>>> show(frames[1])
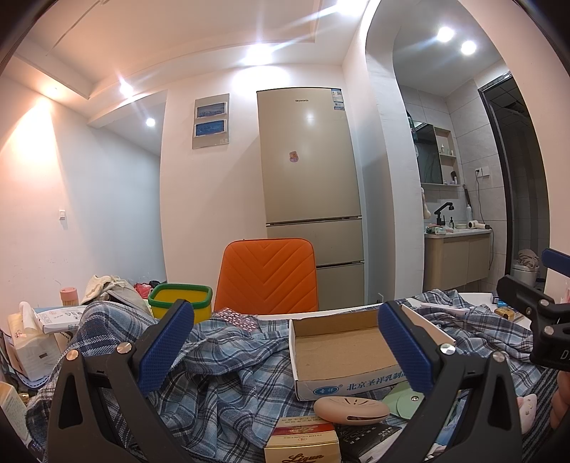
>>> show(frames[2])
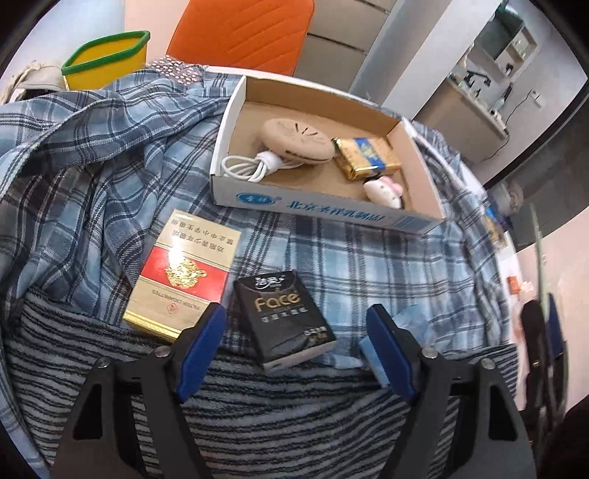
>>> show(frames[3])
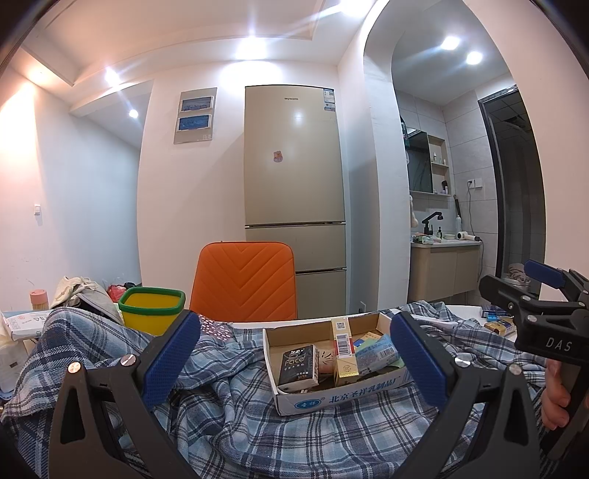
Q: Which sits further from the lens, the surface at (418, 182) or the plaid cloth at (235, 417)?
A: The surface at (418, 182)
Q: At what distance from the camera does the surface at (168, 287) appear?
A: 154.7 centimetres
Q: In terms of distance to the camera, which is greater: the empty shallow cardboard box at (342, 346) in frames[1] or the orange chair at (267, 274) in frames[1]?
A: The orange chair
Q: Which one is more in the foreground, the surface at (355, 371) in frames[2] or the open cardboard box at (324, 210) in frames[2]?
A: The surface at (355, 371) in frames[2]
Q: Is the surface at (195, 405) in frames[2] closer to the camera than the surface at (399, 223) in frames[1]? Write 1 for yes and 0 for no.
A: 1
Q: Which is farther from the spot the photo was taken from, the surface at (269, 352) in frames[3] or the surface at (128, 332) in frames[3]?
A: The surface at (269, 352) in frames[3]
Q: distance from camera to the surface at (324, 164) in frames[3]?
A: 115.2 centimetres
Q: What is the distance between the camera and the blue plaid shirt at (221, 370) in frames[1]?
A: 23.5 centimetres
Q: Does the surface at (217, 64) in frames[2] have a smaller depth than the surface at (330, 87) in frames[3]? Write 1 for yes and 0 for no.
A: 1
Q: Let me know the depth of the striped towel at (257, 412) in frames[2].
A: 9.7 centimetres
